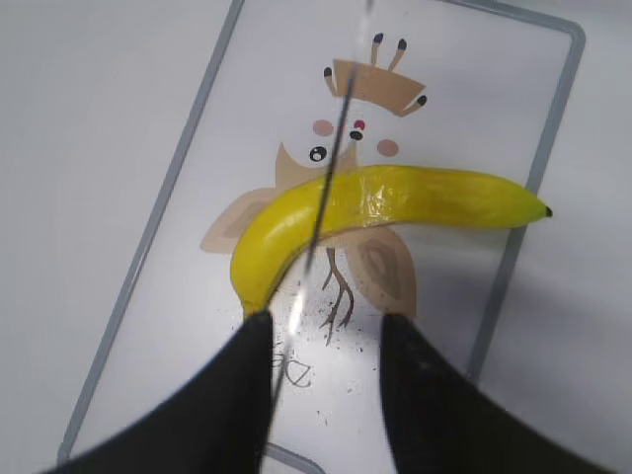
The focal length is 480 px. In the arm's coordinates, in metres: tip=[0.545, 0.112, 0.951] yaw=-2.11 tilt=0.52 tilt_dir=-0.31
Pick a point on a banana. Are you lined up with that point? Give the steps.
Banana: pixel (395, 197)
Where the gripper would land: (361, 317)
Gap right in the image ~ 0.020 m
Gap up in the image ~ 0.067 m
Image right, in the arm's axes = (cos(yaw), sin(yaw)) = (cos(-2.11), sin(-2.11)) = (-0.513, -0.858)
Image up, in the arm's axes = (-sin(yaw), cos(yaw)) = (0.858, -0.513)
Move = gap right * image right + gap up * image up = 0.020 * (-0.513, -0.858) + 0.067 * (0.858, -0.513) = (0.047, -0.052) m
New position = tip + move = (0.545, 0.112) + (0.047, -0.052) = (0.592, 0.060) m
Length of the move = sqrt(0.047**2 + (-0.052)**2) = 0.070 m
Lined up (within 0.02 m)? 0.070 >= 0.02, so no
